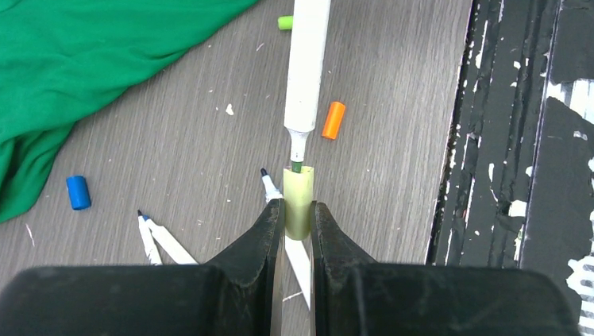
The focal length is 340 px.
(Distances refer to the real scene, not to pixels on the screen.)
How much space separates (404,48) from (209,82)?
178 mm

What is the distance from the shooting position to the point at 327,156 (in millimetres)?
293

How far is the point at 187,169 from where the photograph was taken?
317 millimetres

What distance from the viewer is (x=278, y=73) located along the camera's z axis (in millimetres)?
311

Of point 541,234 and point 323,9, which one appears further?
point 541,234

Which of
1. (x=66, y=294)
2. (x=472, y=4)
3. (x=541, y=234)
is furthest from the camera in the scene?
(x=472, y=4)

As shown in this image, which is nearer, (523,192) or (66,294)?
(66,294)

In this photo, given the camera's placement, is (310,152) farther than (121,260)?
No

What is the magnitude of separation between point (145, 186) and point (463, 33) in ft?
1.022

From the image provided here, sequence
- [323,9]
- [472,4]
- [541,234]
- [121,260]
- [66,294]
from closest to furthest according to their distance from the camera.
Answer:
[66,294], [323,9], [541,234], [472,4], [121,260]

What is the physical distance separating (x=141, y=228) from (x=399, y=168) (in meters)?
0.234

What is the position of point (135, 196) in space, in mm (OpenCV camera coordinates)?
(-153, 27, 325)

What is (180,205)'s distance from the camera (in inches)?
12.38

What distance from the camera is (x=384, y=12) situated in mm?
298

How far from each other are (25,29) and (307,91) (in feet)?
1.228

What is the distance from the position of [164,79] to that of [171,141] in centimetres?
6.3

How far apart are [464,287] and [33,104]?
381 millimetres

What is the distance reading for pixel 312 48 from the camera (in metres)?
0.121

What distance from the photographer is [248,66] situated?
317mm

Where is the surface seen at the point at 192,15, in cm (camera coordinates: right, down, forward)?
(-9.7, -14.1, 31.8)

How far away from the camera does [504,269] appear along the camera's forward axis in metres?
0.035

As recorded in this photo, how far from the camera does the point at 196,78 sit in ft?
1.070

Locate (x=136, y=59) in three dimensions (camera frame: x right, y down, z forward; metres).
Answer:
(-0.147, -0.099, 0.315)
